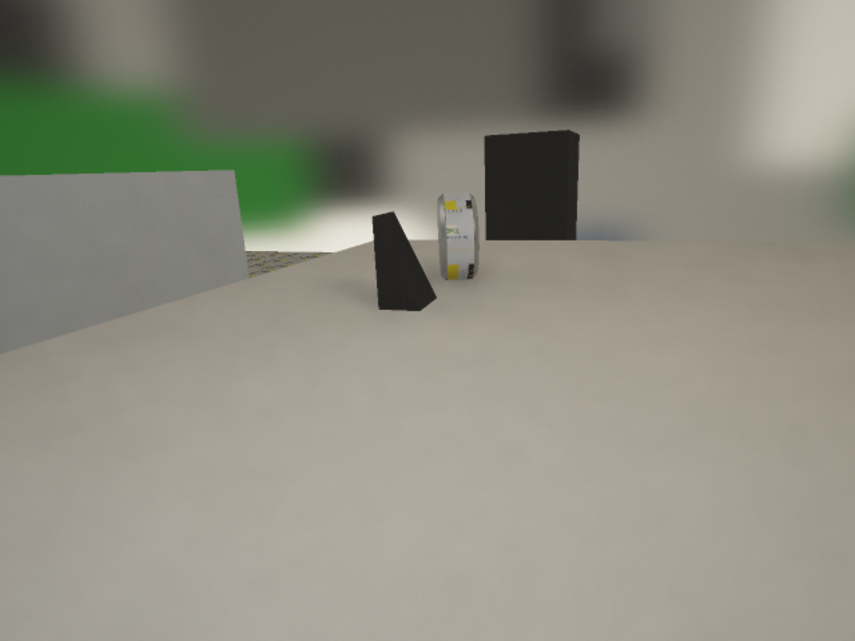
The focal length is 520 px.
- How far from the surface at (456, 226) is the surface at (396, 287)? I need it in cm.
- approx. 10 centimetres
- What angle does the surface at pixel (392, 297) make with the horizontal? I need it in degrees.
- approx. 90 deg
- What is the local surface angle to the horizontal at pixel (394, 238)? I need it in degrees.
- approx. 65 deg
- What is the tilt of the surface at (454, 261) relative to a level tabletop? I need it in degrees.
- approx. 65 deg
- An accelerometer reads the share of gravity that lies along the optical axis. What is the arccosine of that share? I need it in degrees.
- approx. 74 deg
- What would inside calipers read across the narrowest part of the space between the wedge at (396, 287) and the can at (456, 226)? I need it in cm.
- approx. 4 centimetres
